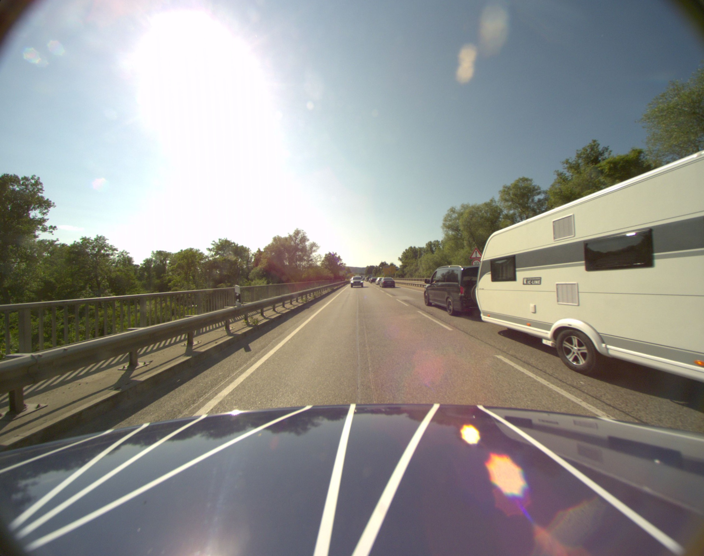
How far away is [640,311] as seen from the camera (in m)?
2.79

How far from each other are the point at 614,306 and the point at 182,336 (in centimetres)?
704

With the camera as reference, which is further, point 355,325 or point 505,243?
point 355,325

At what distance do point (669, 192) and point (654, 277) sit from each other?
92 cm

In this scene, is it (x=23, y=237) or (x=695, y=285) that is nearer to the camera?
(x=695, y=285)

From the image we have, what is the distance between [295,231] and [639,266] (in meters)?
55.6

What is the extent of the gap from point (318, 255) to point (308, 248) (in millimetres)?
5667

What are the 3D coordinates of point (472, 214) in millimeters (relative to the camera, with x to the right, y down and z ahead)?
(17090, -9464, 35594)

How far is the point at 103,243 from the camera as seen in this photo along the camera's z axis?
67.3 m

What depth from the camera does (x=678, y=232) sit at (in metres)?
2.43

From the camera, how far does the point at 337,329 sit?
7886 mm

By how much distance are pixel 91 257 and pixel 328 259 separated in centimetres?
6256

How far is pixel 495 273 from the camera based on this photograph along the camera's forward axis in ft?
18.4

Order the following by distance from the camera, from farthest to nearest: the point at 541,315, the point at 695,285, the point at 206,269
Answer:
1. the point at 206,269
2. the point at 541,315
3. the point at 695,285

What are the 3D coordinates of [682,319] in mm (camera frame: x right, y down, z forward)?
(3225, 375, 2423)

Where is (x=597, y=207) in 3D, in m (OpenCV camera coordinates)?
(3.17, -0.95, 3.20)

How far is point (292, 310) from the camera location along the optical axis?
11.9m

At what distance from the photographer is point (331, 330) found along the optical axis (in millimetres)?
7772

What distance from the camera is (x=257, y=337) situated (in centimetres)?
715

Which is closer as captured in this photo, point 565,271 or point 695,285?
point 695,285

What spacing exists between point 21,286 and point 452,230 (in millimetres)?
81938

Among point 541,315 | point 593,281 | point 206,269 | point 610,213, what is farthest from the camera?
point 206,269

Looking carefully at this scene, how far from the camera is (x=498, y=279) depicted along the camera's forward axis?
5.58 meters
